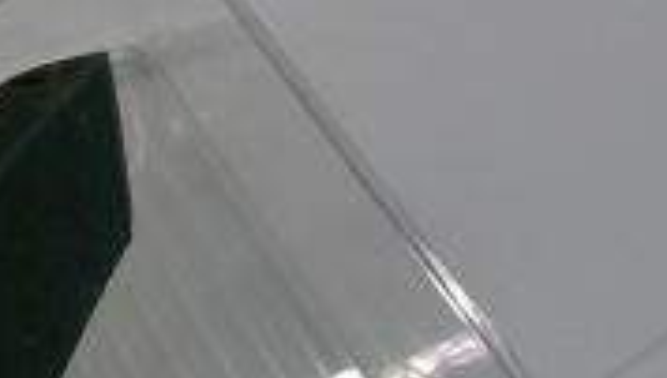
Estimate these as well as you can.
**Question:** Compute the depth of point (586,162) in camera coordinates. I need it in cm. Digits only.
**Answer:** 26.0

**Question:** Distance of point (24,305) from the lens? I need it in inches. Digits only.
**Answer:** 3.2

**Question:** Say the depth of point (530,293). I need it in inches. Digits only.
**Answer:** 9.1

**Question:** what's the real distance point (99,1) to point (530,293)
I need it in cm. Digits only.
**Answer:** 17.3

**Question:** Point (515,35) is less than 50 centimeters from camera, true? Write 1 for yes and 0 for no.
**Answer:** 1

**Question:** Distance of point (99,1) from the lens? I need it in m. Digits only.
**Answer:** 0.282

